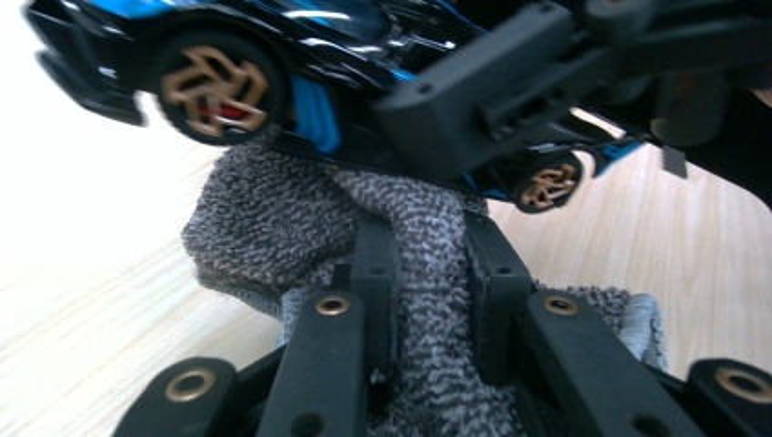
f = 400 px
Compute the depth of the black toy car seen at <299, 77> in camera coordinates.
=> ~7.2 cm
